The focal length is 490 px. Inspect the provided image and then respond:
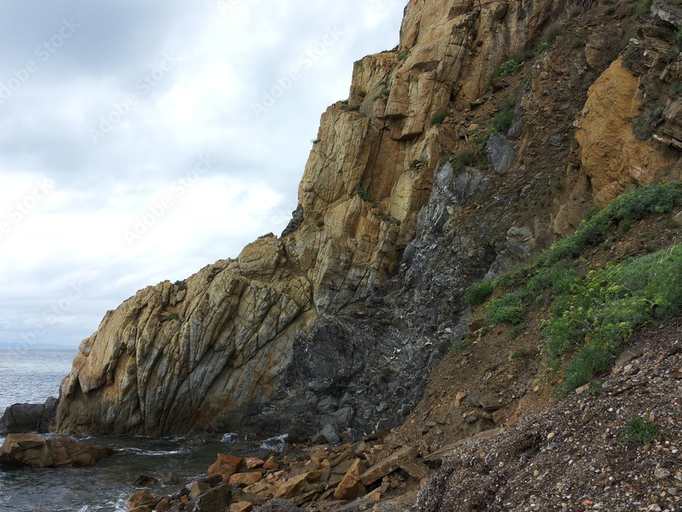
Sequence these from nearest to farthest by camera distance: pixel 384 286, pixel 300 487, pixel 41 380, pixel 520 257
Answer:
pixel 300 487 → pixel 520 257 → pixel 384 286 → pixel 41 380

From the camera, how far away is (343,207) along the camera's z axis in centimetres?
2475

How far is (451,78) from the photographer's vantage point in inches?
958

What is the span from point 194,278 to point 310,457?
12.5 m

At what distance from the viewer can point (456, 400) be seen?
37.9ft

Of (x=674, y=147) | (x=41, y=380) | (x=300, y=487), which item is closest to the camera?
(x=300, y=487)

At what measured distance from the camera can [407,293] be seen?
69.0 feet

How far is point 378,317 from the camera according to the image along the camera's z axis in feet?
71.0

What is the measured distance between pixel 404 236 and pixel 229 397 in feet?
37.1

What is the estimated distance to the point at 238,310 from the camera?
23855 mm

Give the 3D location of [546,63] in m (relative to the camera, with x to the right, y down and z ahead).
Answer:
(8.64, -8.05, 20.66)

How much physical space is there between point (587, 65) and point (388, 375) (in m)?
14.7

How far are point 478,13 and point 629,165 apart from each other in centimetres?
1435

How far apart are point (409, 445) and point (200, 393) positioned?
574 inches

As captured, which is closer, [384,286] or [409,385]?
[409,385]

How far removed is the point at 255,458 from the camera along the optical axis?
1701 cm

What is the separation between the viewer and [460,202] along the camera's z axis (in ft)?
67.4

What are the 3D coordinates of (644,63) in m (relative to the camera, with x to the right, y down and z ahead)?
(9.50, -6.03, 15.40)

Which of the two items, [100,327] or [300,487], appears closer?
[300,487]

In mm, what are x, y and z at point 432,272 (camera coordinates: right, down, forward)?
(3757, 677, 20179)

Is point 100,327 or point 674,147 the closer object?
point 674,147

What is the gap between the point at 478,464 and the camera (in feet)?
22.1

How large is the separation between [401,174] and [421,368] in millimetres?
10265
